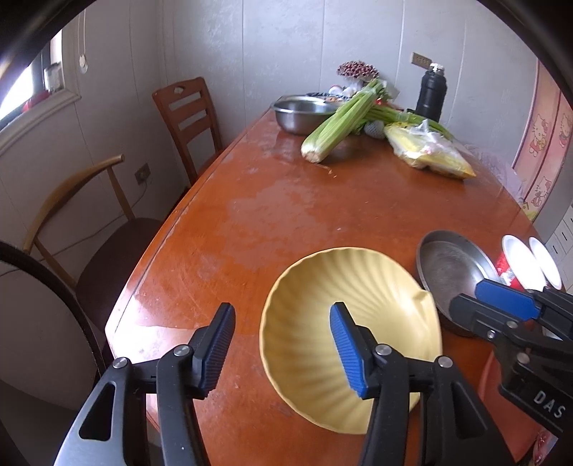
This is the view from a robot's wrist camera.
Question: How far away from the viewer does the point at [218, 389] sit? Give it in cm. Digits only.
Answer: 13.6

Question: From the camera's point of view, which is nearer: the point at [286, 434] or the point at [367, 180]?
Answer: point at [286, 434]

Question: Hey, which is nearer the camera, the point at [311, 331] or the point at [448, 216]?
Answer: point at [311, 331]

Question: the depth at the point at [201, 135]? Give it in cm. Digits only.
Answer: 110.2

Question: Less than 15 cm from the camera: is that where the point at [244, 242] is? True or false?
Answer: false

